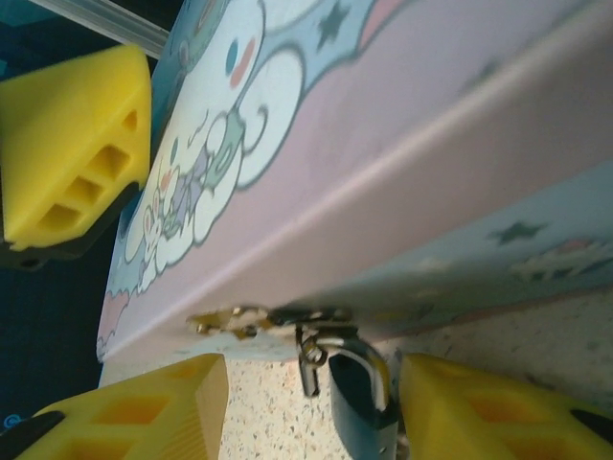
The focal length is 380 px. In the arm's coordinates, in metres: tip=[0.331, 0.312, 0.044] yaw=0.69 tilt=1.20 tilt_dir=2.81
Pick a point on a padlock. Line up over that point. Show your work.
Padlock: at (356, 407)
Spot straight below the gripper: (330, 374)
Gap right in the picture ≈ 0.006 m
Gap up in the picture ≈ -0.008 m
Picture right, in the arm's axes = (cos(yaw), sin(yaw)) = (cos(0.69), sin(0.69)) = (0.771, 0.637)
Picture up, in the arm's axes = (-sin(yaw), cos(yaw)) = (-0.637, 0.771)
Move = gap right · picture right + gap up · picture up = 0.006 · (0.771, 0.637) + (-0.008) · (-0.637, 0.771) = (0.010, -0.002) m
Target = tip + move = (0.331, 0.312) + (0.010, -0.002) = (0.341, 0.310) m
Length of the move = √(0.010² + (-0.002)²) = 0.010 m
Lined up to begin with (within 0.02 m)? 0.010 < 0.02, so yes
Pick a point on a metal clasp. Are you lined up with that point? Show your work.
Metal clasp: at (231, 321)
Spot straight below the gripper: (330, 374)
Gap right in the picture ≈ 0.008 m (measured parallel to the ground, though from here the point appears left of the landing spot)
Gap up in the picture ≈ 0.008 m
Picture right, in the arm's axes = (cos(yaw), sin(yaw)) = (cos(0.69), sin(0.69)) = (0.771, 0.637)
Picture up, in the arm's axes = (-sin(yaw), cos(yaw)) = (-0.637, 0.771)
Move = gap right · picture right + gap up · picture up = 0.008 · (0.771, 0.637) + 0.008 · (-0.637, 0.771) = (0.001, 0.011) m
Target = tip + move = (0.331, 0.312) + (0.001, 0.011) = (0.332, 0.323) m
Length of the move = √(0.001² + 0.011²) = 0.011 m
Lined up (within 0.02 m)? 0.011 < 0.02, so yes
